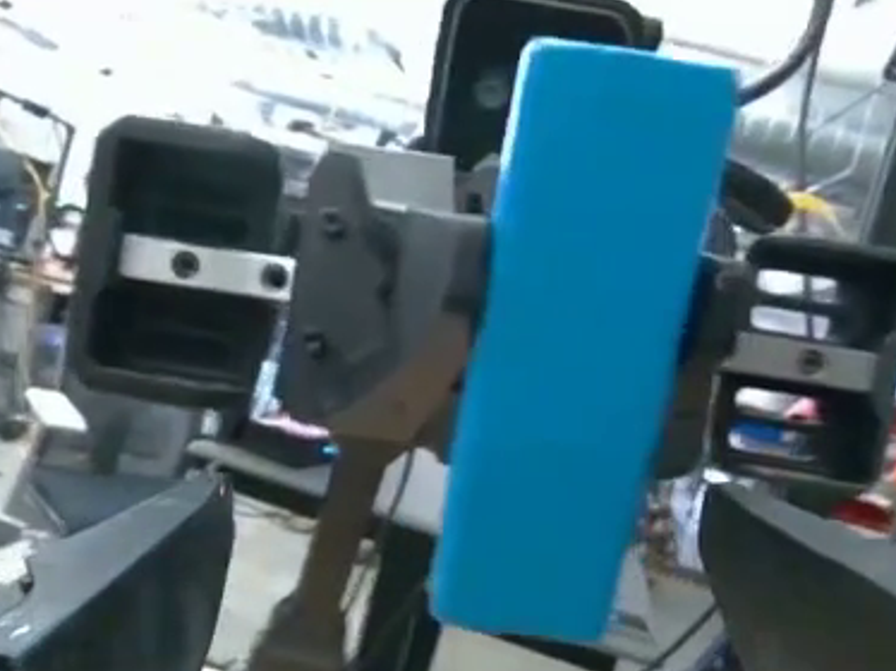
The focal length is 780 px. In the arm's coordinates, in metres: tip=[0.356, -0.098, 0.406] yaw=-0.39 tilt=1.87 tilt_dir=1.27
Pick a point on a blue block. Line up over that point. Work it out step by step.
Blue block: pixel (621, 111)
Where the gripper would land: (473, 551)
Error right in the picture ≈ -0.001 m
Error up in the picture ≈ -0.019 m, ignoring height (the point only appears above the landing spot because of the viewpoint)
Picture right, in the arm's axes = (cos(yaw), sin(yaw)) = (cos(-0.39), sin(-0.39)) = (0.925, -0.380)
Picture up, in the arm's axes = (-sin(yaw), cos(yaw)) = (0.380, 0.925)
Move = error right · picture right + error up · picture up = -0.001 · (0.925, -0.380) + (-0.019) · (0.380, 0.925) = (-0.008, -0.017) m
New position = tip + move = (0.356, -0.098) + (-0.008, -0.017) = (0.348, -0.115) m
Distance to move = √((-0.008)² + (-0.017)²) = 0.019 m
Already lined up (within 0.02 m)? 0.019 < 0.02, so yes
